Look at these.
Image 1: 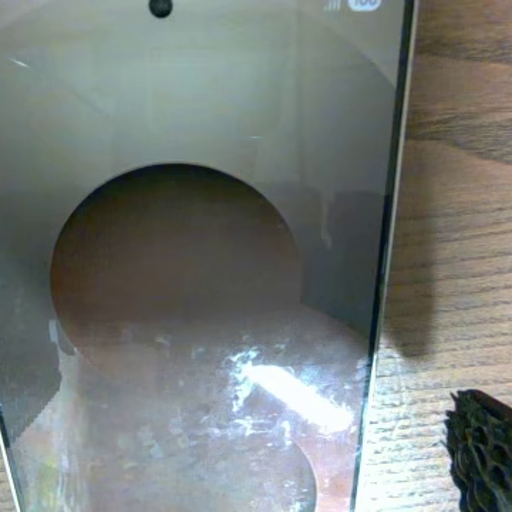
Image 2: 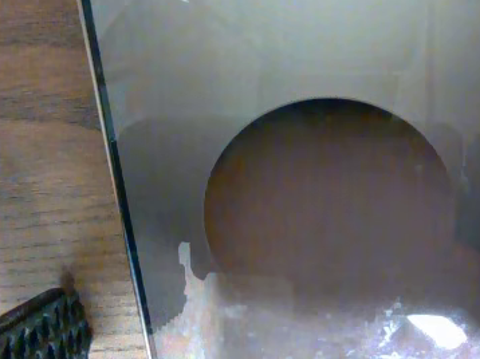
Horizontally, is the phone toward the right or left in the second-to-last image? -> left
